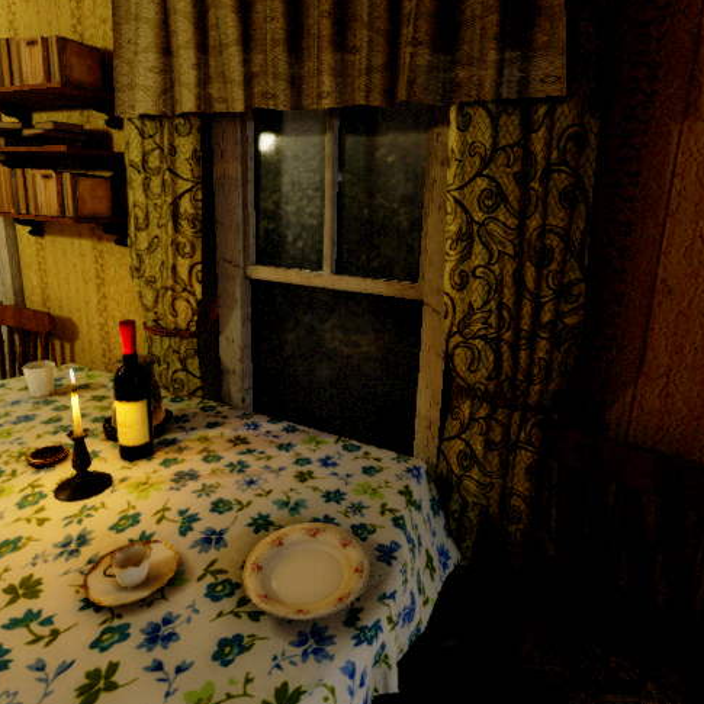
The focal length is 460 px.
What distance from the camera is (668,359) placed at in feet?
4.46

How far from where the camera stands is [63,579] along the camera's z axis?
1187mm

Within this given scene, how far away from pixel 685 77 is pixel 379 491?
4.87 feet

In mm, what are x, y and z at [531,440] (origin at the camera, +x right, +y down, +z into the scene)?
(579, 276, 1479)

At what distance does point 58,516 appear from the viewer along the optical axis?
1.40m

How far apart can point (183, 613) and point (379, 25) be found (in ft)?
5.29

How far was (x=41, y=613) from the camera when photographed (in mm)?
1102

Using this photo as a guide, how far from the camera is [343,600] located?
1088mm

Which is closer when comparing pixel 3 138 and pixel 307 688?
pixel 307 688

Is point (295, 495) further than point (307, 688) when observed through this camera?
Yes

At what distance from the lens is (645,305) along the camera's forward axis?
1.35m

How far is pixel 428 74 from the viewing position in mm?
1262

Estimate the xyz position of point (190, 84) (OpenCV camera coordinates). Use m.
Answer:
(-0.58, -0.97, 1.64)

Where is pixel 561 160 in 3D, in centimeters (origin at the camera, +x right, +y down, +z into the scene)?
(57, -52, 119)

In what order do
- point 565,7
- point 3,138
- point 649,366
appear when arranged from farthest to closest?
point 3,138 → point 649,366 → point 565,7

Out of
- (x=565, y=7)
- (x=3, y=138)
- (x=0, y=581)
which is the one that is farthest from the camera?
(x=3, y=138)

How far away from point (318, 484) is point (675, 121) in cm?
151

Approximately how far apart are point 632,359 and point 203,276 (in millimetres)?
1764

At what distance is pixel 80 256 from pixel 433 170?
198 centimetres

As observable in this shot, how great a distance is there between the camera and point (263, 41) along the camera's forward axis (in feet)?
4.76

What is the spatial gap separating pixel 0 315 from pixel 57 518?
6.15ft

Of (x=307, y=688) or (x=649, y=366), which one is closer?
(x=307, y=688)

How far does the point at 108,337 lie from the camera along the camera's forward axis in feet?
8.51
